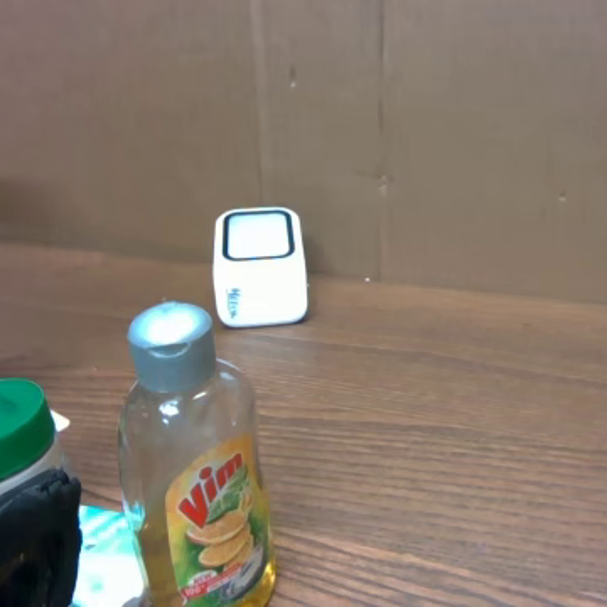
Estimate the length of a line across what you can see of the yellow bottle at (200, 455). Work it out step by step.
Actual span ≈ 5.6 cm
Endpoints: (121, 464), (256, 449)
Span in pixels = sqrt((256 - 121)^2 + (464 - 449)^2) = 136 px
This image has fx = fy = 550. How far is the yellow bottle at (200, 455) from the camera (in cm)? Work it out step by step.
Distance from the camera = focal length * actual span / span in pixels = 550 * 5.6 / 136 = 22.6 cm
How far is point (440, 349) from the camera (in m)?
0.515
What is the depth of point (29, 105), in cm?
69.6
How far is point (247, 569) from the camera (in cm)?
25.8
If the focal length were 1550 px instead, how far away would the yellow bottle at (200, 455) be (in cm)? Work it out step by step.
Distance from the camera = focal length * actual span / span in pixels = 1550 * 5.6 / 136 = 63.8 cm
